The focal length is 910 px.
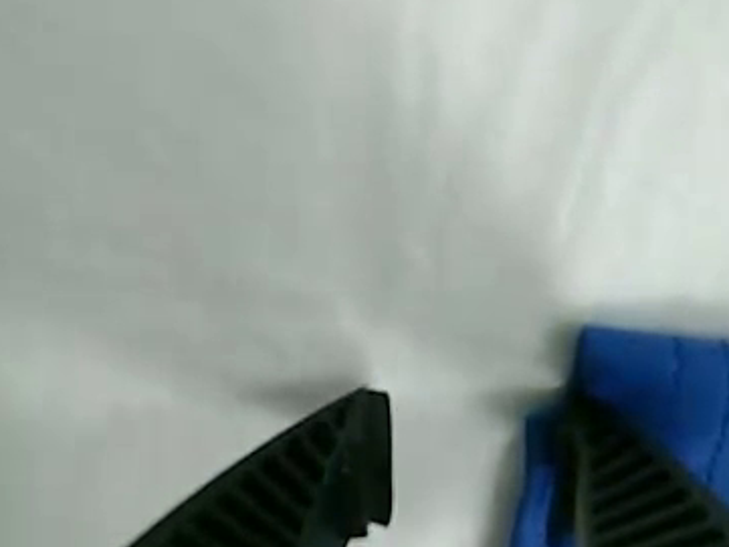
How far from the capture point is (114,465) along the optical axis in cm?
13.6

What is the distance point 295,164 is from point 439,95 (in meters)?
0.02

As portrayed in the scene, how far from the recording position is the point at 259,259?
12.1cm

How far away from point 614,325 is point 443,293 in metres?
0.02

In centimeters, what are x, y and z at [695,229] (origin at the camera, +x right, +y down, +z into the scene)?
(4.3, -0.6, 11.6)

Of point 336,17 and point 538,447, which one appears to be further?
point 538,447

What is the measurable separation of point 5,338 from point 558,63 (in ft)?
0.27

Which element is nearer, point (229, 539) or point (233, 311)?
point (229, 539)

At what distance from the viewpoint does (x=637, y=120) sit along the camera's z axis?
11.0 centimetres

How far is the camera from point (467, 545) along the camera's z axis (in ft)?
0.46

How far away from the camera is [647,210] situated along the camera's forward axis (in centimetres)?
11.5

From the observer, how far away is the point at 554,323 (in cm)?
12.3

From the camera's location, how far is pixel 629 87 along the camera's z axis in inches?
4.25

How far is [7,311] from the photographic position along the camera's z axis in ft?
0.41

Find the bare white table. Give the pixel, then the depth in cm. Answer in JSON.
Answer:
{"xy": [89, 49], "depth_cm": 11.0}

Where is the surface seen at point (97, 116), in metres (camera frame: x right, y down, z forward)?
(-0.032, -0.019, 0.114)

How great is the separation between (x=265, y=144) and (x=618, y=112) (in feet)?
0.14
